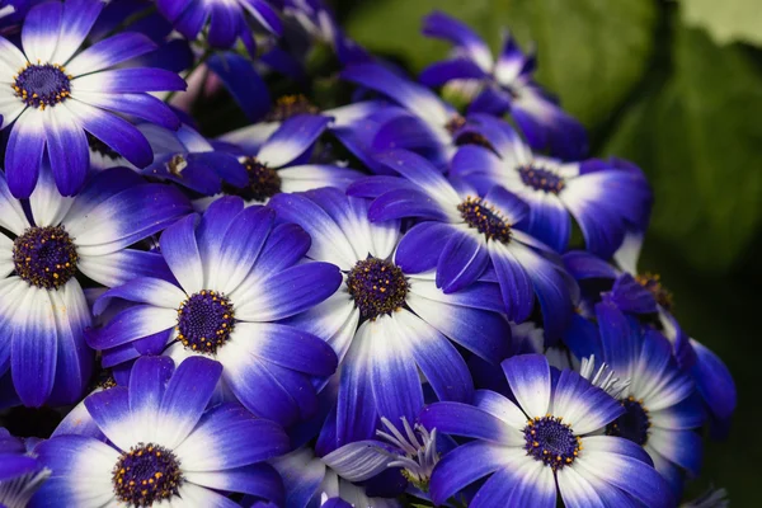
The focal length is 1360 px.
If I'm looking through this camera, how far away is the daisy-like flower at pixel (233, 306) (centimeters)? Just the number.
27.0
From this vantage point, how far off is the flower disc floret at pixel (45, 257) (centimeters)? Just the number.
27.1
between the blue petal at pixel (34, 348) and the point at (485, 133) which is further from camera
point at (485, 133)
